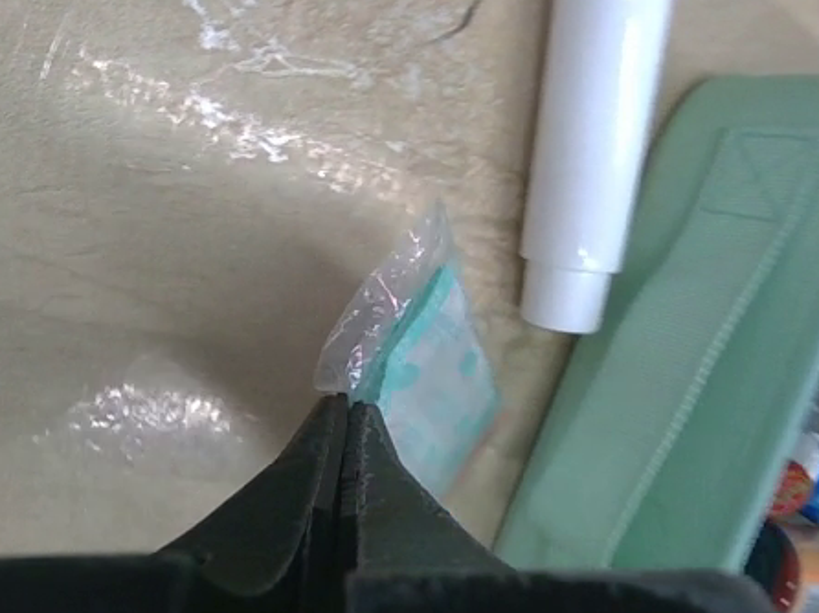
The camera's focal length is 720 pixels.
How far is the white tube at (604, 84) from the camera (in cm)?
20.5
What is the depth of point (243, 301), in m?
0.194
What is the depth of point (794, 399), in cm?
18.6
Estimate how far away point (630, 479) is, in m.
0.200
